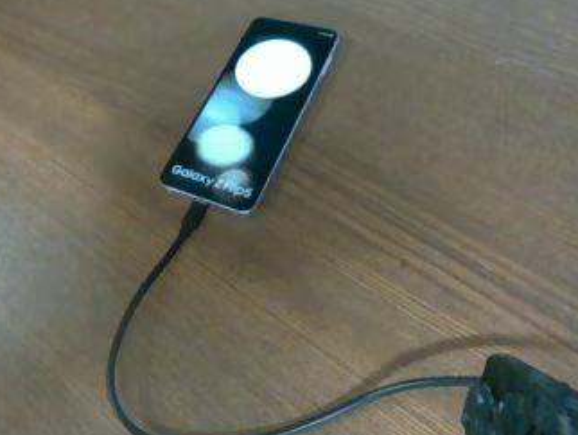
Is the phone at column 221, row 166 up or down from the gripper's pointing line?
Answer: down
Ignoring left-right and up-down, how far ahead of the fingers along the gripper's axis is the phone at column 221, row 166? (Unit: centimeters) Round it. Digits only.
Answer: 29
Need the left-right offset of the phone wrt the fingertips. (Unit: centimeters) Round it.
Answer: right 1
